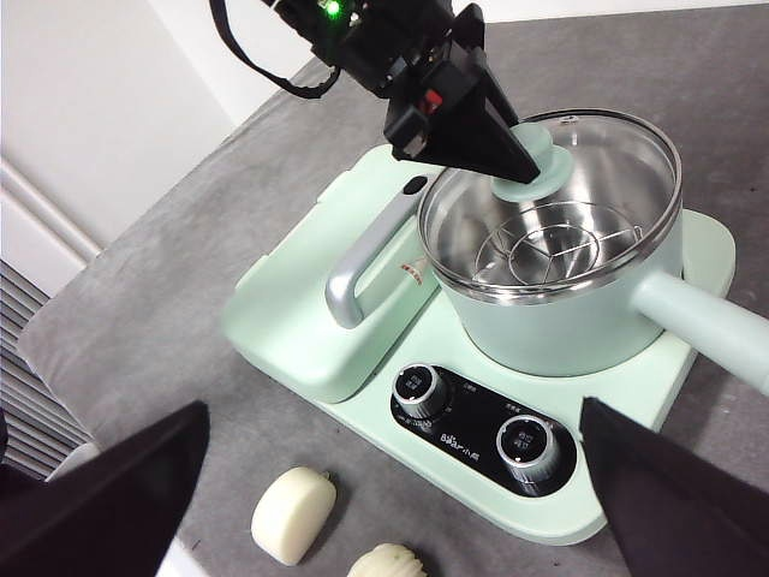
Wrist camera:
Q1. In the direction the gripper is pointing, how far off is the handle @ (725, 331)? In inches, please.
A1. 5.1

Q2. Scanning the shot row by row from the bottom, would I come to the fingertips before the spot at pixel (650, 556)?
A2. no

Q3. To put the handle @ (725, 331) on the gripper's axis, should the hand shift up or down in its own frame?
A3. down

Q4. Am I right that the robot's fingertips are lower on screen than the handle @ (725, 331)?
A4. yes

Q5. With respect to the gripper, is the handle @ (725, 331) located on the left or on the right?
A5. right

